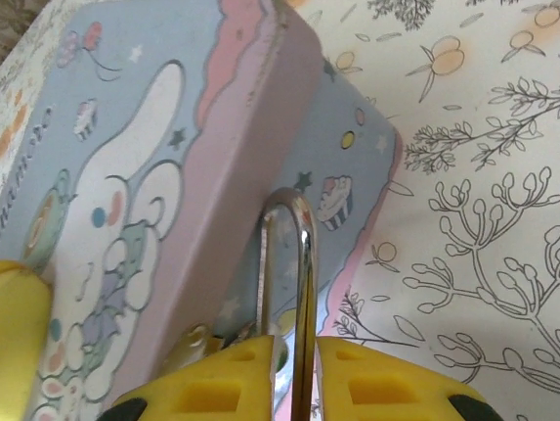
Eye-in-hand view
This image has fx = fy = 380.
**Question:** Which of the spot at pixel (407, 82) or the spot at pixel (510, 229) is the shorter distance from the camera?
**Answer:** spot at pixel (510, 229)

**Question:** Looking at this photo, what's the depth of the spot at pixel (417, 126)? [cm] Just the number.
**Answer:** 13.4

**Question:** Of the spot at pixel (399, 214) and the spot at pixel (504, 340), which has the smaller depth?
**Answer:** spot at pixel (504, 340)

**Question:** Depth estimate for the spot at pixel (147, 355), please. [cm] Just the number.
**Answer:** 8.2

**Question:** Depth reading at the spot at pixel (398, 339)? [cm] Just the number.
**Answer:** 12.2

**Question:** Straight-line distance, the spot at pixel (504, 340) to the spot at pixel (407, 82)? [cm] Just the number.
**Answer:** 9.3

